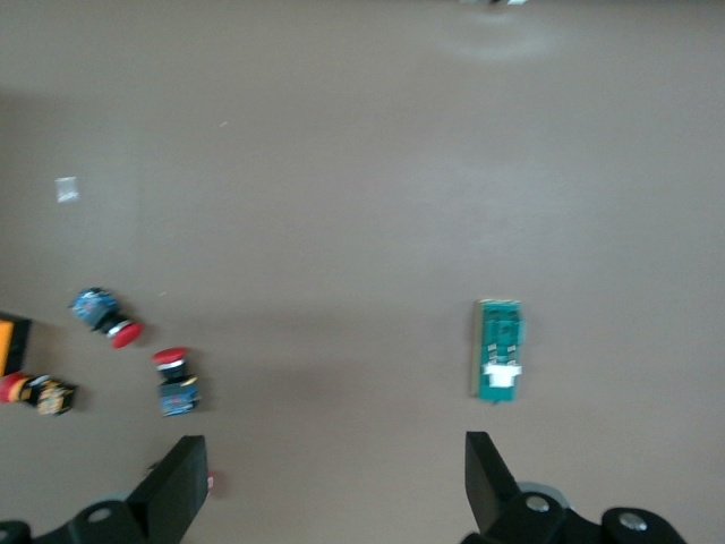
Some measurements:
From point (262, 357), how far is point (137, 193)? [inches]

Roughly 10.2 in in a straight line.

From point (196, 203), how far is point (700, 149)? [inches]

Roughly 24.2 in in a straight line.

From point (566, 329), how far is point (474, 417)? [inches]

Roughly 6.3 in in a straight line.

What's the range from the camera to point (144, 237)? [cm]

54.9 cm or so.

